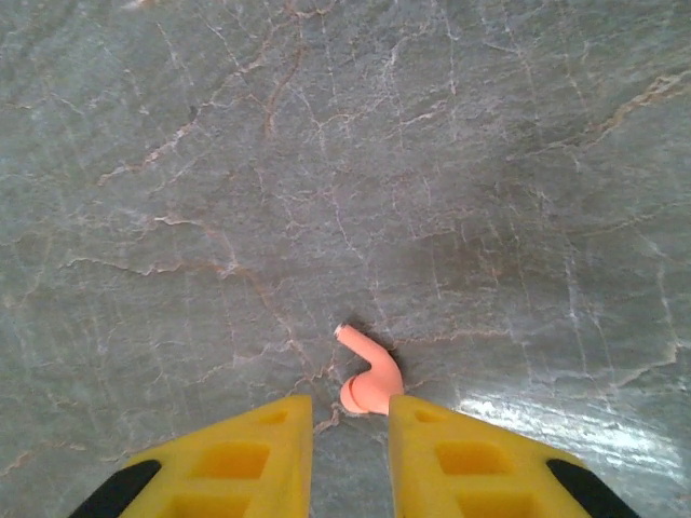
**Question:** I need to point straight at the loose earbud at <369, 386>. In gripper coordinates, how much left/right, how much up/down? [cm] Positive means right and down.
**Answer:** [0.6, 2.5]

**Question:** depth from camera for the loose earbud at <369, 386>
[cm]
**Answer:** 13.6

